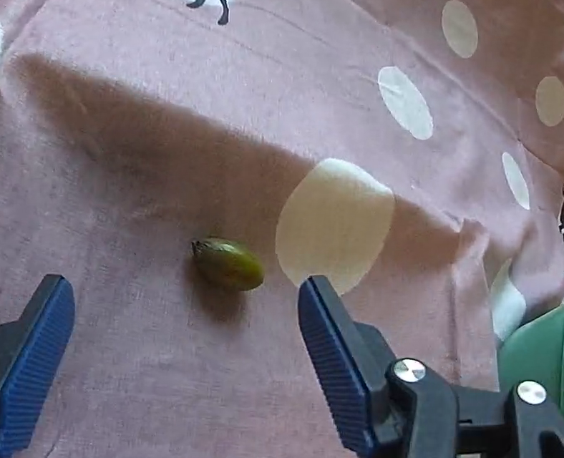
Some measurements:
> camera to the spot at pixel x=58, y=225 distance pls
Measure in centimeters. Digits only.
13.4
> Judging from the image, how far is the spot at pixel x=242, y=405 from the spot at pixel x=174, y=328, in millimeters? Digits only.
42
